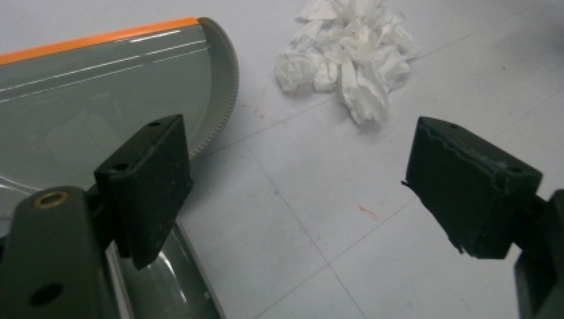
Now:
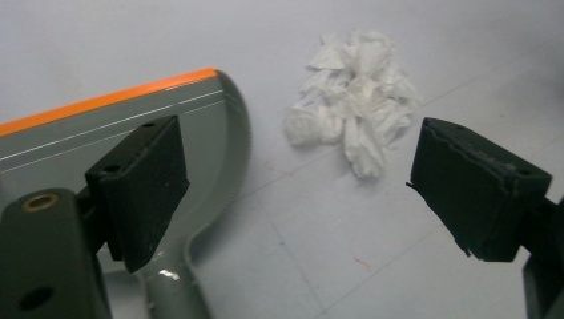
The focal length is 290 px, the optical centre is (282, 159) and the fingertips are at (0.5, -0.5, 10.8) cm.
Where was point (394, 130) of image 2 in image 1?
[394, 77]
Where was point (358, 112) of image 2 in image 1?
[355, 55]
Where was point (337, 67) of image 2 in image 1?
[329, 17]
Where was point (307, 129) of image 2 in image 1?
[300, 74]
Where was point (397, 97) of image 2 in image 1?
[395, 43]
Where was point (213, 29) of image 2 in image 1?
out of view
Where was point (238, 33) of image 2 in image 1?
out of view
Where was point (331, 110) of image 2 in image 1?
[326, 56]
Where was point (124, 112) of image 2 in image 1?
[91, 60]
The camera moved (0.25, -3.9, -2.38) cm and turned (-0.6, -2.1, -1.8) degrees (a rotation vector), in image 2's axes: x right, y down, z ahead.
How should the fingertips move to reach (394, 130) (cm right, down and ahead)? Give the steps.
Same point in image 1: (394, 77)
Lens distortion: small
Corrected for the turn = (394, 77) rotated by (0.6, 2.1, 1.8) degrees = (409, 76)
Disparity in y = 76 − 130 = -54 px
Pixels from centre = 76 − 159 = -83 px
Depth = (focal length × move down − pixels from centre × move ahead) / disparity = (290 × (-3.9) − (-83) × (-2.38)) / (-54) = (-1131 − 197.54) / (-54) = -1328.54 / (-54) = 24.6 cm
Right of the camera = (x − centre x) × depth / focal length = (394 − 282) × 24.6 / 290 = 9.5 cm
Down from the camera = (y − centre y) × depth / focal length = (130 − 159) × 24.6 / 290 = -2.5 cm
From the fingertips = (right, down, depth) − fingertips = (9.5, -2.5, 24.6) − (0.5, -0.5, 10.8) = (9.0, -2.0, 13.8) cm
Would closing now pinch that exact spot? no
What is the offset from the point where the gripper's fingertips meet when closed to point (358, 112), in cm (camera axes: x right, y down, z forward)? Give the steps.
Same point in image 1: (355, 55)
Lens distortion: small
Corrected for the turn = (355, 55) rotated by (0.6, 2.1, 1.8) degrees = (370, 53)
Disparity in y = 53 − 112 = -59 px
Pixels from centre = 53 − 159 = -106 px
Depth = (focal length × move down − pixels from centre × move ahead) / disparity = (290 × (-3.9) − (-106) × (-2.38)) / (-59) = (-1131 − 252.28) / (-59) = -1383.28 / (-59) = 23.4 cm
Right of the camera = (x − centre x) × depth / focal length = (358 − 282) × 23.4 / 290 = 6.1 cm
Down from the camera = (y − centre y) × depth / focal length = (112 − 159) × 23.4 / 290 = -3.8 cm
From the fingertips = (right, down, depth) − fingertips = (6.1, -3.8, 23.4) − (0.5, -0.5, 10.8) = (5.6, -3.3, 12.6) cm
Would closing now pinch that exact spot? no
